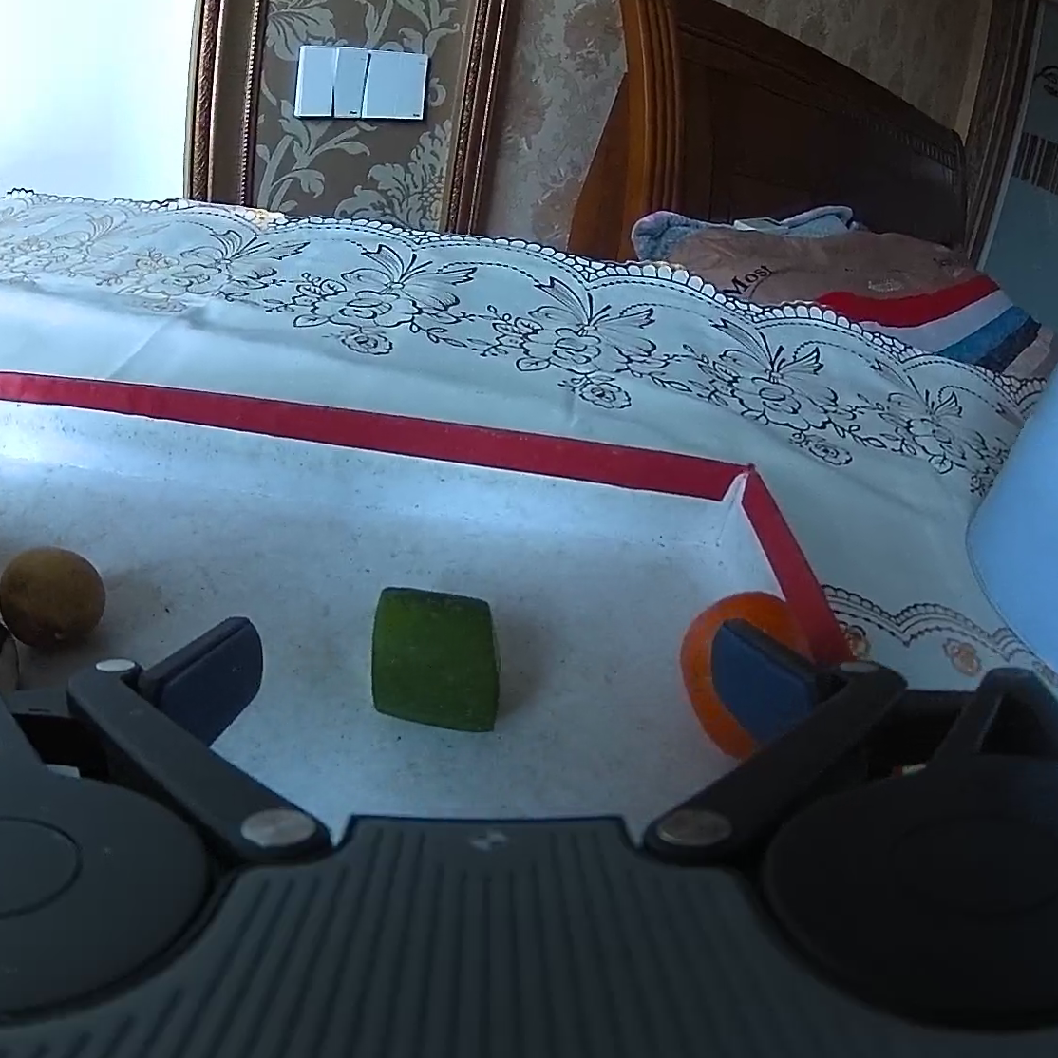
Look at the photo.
<question>What's the straight distance from the green chunk seen at <434, 662> over to the round brown fruit seen at <51, 595>, in centimeters?</question>
<answer>Around 10.1 centimeters, point to point.</answer>
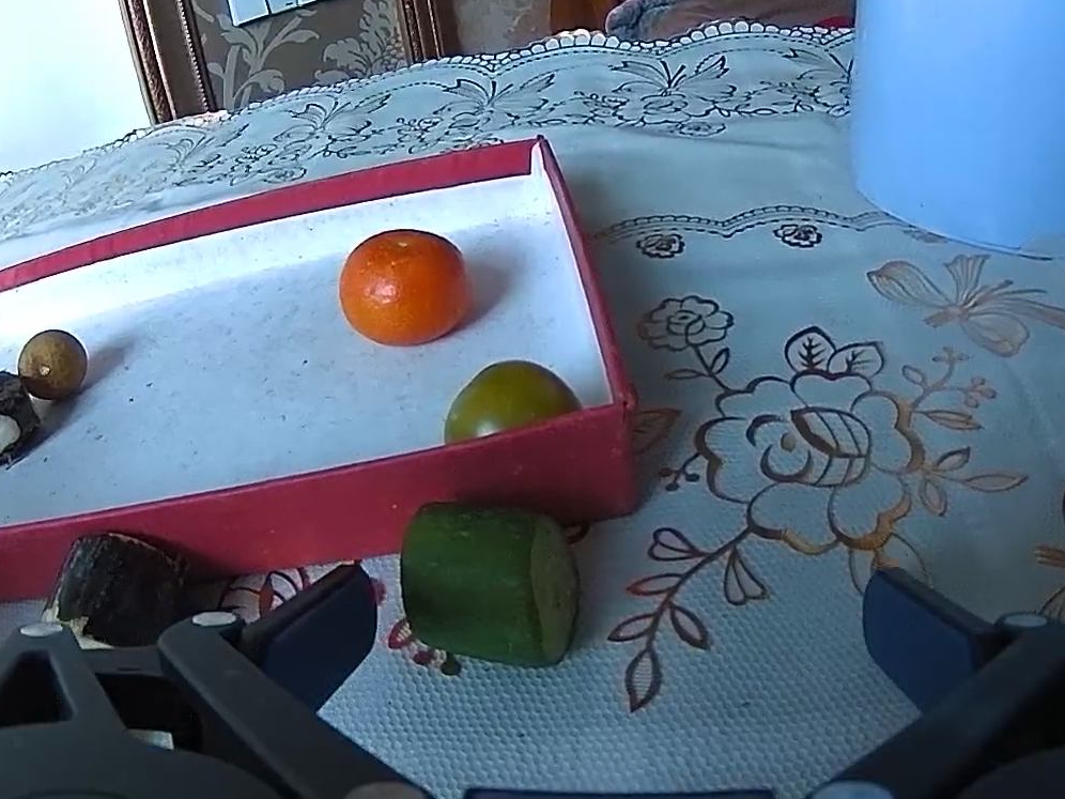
<question>What's the straight distance from the green fruit seen at <509, 399> over to the brown ball seen at <51, 364>, in centimeters?</question>
<answer>Around 20.1 centimeters, point to point.</answer>
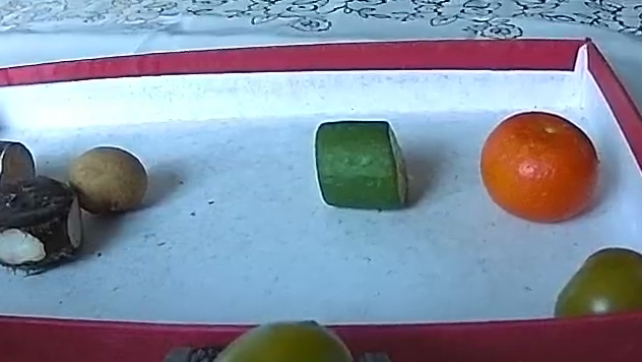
<question>What's the straight distance from the small brown fruit seen at <107, 181> over to the green chunk seen at <361, 166>, in centimeters?</question>
<answer>Around 10.0 centimeters, point to point.</answer>
